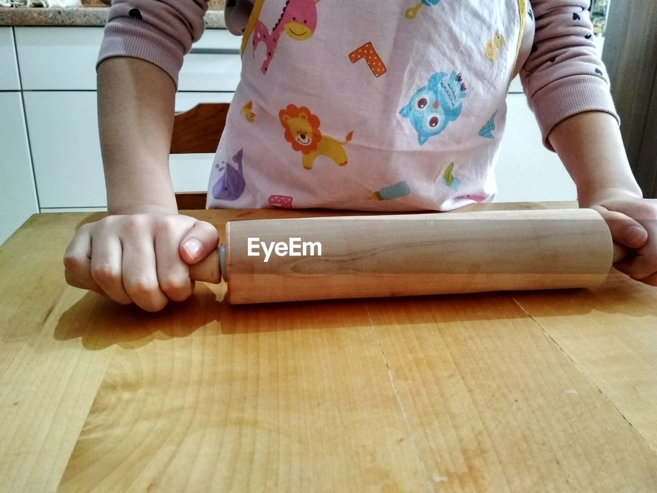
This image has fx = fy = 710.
From this photo, how wide is the wooden rolling pin (m)? Roughly is fine.
Answer:
roughly 0.05 meters
The wooden rolling pin is how far from the camera (m)? Roughly is fine.
Answer:
roughly 0.44 meters
